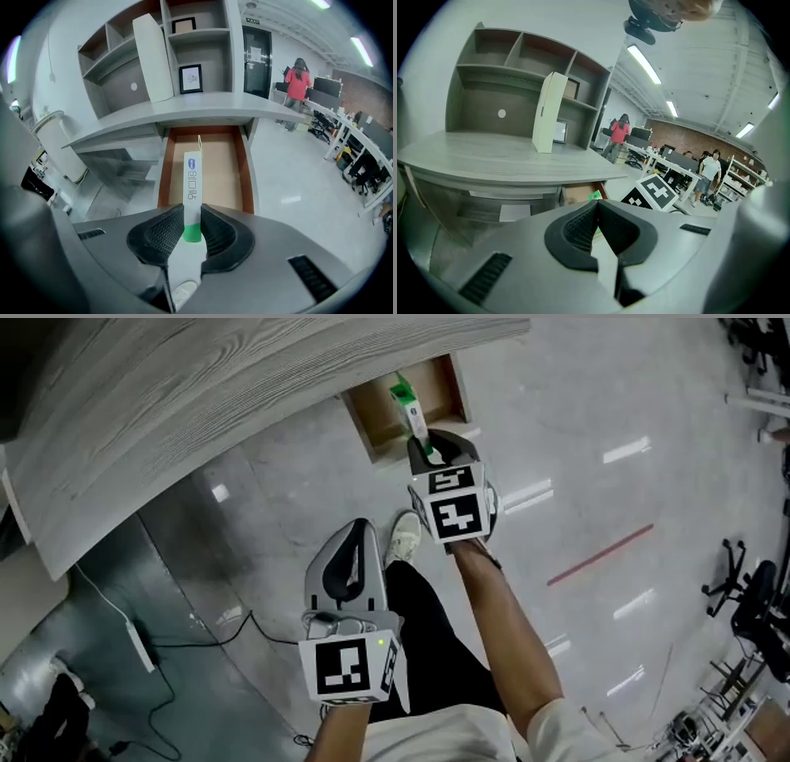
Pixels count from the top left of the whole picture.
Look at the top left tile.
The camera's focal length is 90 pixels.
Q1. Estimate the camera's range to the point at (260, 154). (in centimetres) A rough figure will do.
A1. Depth: 106 cm.

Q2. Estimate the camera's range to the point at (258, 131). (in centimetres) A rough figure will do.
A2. Depth: 149 cm.

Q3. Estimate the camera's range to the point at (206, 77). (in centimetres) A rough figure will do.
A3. Depth: 39 cm.

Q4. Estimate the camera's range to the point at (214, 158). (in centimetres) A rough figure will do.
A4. Depth: 23 cm.

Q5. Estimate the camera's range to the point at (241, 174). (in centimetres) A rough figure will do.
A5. Depth: 19 cm.

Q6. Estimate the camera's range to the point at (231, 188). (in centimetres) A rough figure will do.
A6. Depth: 19 cm.

